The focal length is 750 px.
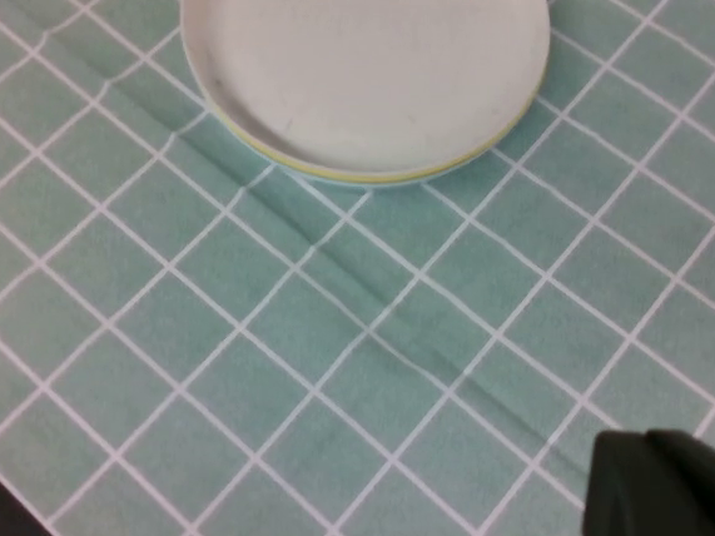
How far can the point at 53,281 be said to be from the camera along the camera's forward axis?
1.233 ft

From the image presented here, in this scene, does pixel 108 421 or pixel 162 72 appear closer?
pixel 108 421

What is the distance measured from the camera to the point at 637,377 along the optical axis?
370 mm

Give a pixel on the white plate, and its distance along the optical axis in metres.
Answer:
[368, 59], 0.427 metres

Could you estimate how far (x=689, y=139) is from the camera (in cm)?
42.2

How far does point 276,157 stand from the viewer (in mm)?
383

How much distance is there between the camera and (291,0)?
441mm

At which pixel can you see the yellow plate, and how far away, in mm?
(375, 173), 380 mm

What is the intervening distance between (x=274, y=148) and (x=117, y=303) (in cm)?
11.3

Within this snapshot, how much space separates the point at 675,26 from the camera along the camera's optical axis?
1.480 feet

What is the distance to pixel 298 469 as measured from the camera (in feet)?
1.129

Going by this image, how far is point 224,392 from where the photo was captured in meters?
0.356

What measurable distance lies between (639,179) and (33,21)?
35.1cm

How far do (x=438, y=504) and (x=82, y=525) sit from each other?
158mm

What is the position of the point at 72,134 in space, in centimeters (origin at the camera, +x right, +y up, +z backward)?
(-15.4, 7.2, -40.7)

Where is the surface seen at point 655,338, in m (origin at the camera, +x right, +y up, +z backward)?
(0.146, -0.035, -0.378)

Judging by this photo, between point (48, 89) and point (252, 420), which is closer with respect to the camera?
point (252, 420)

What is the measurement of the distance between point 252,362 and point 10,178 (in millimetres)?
165
